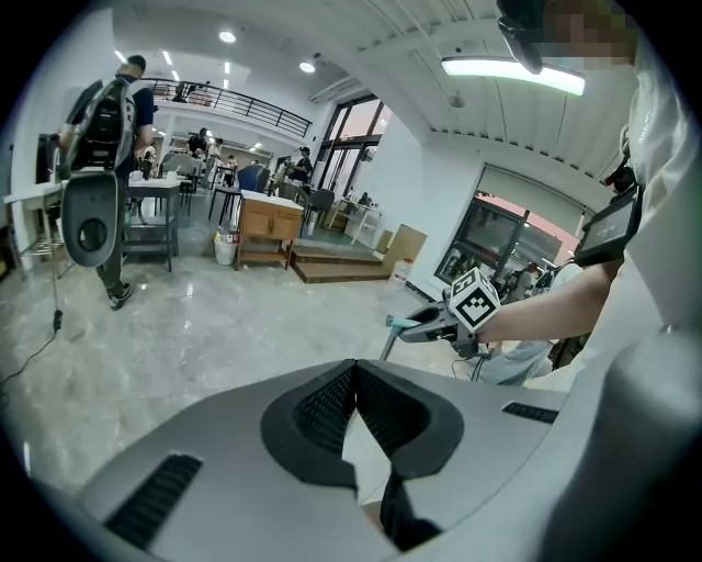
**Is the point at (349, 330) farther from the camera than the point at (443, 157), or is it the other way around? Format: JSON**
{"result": "point at (443, 157)"}

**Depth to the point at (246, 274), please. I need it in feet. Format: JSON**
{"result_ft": 5.0}

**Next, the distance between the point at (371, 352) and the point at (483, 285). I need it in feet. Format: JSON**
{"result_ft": 3.9}

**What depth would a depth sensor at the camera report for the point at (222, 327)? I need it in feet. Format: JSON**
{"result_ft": 3.1}

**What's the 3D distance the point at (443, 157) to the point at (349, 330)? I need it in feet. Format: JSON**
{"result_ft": 10.8}

